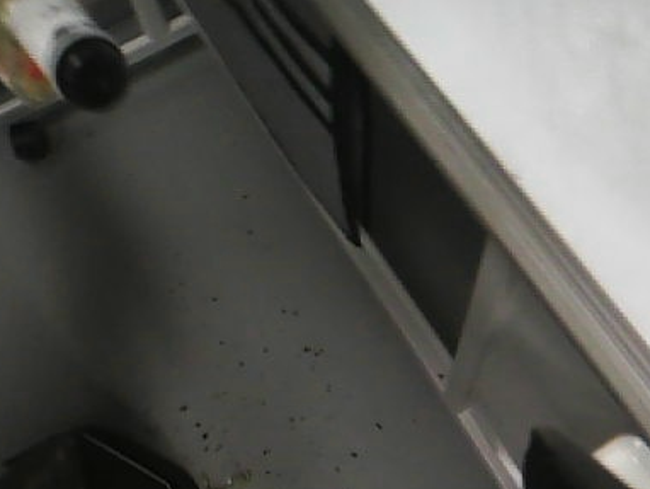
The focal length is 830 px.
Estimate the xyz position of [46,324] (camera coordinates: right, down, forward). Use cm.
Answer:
(-39.1, 11.2, 116.2)

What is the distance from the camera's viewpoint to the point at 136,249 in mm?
1199

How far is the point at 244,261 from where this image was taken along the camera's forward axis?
1.177m

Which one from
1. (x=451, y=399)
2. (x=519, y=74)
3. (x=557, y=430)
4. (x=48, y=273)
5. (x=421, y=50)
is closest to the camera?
(x=519, y=74)

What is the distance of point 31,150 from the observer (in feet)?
4.174

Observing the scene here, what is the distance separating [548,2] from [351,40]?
86 millimetres

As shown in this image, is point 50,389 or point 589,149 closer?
point 589,149

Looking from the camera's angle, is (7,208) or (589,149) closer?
(589,149)

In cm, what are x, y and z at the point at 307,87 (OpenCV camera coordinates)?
(-1.2, -10.7, 57.2)

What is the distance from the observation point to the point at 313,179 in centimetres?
70.0

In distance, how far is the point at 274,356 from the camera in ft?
3.648

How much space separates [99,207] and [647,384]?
106.6cm

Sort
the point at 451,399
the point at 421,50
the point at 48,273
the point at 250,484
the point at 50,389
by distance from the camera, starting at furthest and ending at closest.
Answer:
the point at 48,273
the point at 50,389
the point at 250,484
the point at 451,399
the point at 421,50

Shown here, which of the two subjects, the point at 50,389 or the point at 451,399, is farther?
the point at 50,389

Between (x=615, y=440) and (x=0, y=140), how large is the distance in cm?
113.5

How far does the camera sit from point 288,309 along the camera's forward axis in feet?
3.746

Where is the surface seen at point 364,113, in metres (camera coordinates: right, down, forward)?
(0.026, -0.087, 0.556)

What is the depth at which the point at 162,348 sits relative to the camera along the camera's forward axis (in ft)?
3.707

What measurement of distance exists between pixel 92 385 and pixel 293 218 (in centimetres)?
36.2

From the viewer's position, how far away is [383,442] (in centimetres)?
105.4

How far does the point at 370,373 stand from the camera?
3.593 ft

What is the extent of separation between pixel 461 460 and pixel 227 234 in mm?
451

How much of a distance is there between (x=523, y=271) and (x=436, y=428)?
80.0cm
